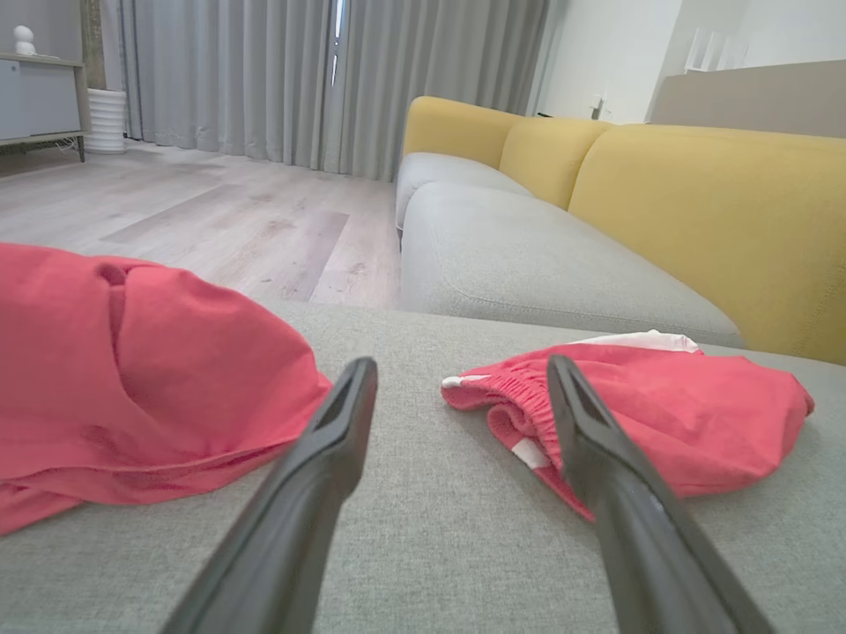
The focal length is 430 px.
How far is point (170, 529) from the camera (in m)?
0.18
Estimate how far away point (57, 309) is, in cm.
15.4
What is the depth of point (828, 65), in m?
1.01
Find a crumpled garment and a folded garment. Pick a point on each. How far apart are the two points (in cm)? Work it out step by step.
Crumpled garment: pixel (72, 369), depth ≈ 15.8 cm
Folded garment: pixel (670, 414), depth ≈ 25.9 cm
Gap across the image ≈ 27.6 cm
Depth gap = 25.9 − 15.8 = 10.1 cm
Distance = √(gap across the image² + depth gap²) = √(27.6² + 10.1²) = 29.4 cm
